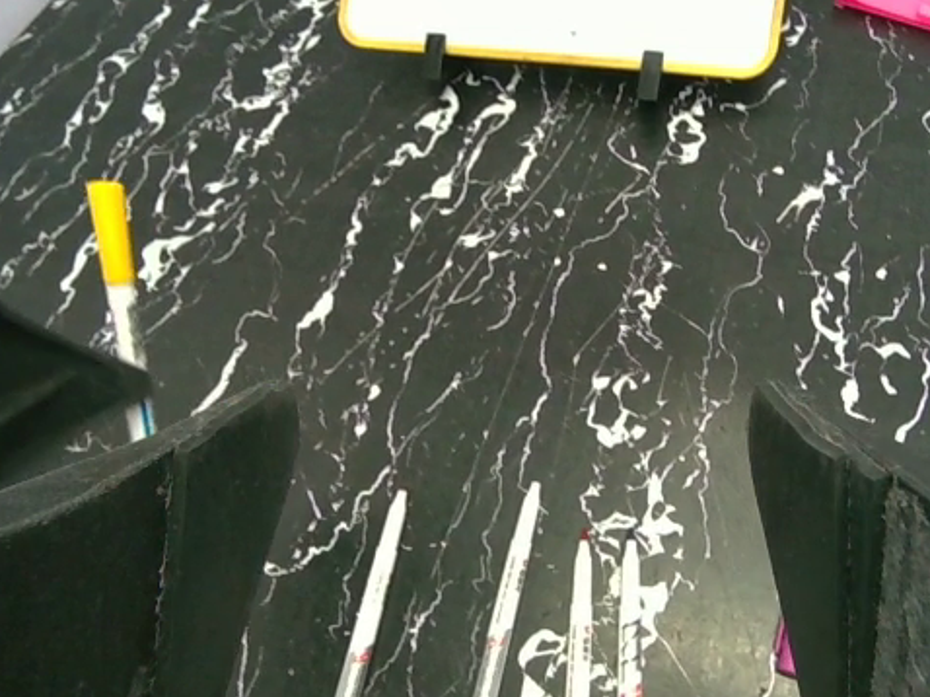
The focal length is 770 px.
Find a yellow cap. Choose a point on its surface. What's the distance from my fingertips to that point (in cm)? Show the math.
Where the fingertips would meet: at (521, 395), depth ~ 14.9 cm
Yellow cap: at (106, 195), depth ~ 30.0 cm
Forward = object depth - fingertip depth = 30.0 - 14.9 = 15.1 cm
Right of the fingertips ~ -17.3 cm
Down from the fingertips ~ -6.2 cm
Total distance = sqrt(forward**2 + right**2 + down**2) = sqrt(15.1**2 + (-17.3)**2 + (-6.2)**2) = 23.8 cm
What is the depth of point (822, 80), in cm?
49.9
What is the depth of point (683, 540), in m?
0.361
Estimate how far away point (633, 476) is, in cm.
38.0
